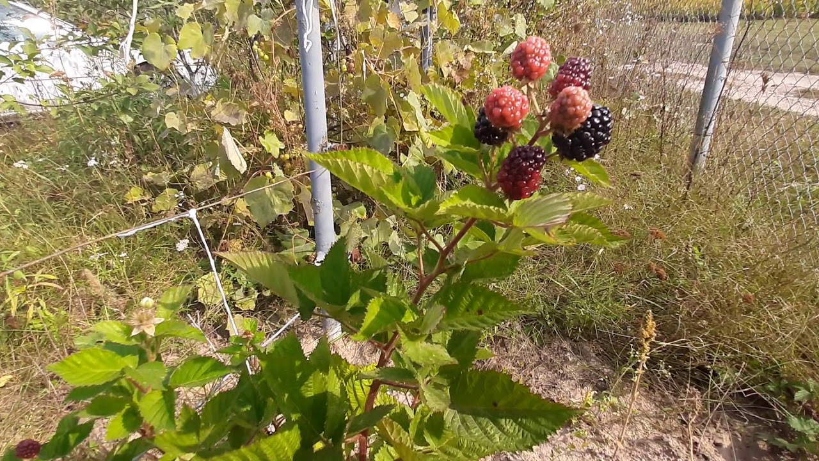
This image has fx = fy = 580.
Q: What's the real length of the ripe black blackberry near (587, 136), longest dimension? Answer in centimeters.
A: 2.9 centimetres.
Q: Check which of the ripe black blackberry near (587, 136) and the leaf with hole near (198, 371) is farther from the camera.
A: The leaf with hole.
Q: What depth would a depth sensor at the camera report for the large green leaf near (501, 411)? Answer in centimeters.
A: 31.9 centimetres.
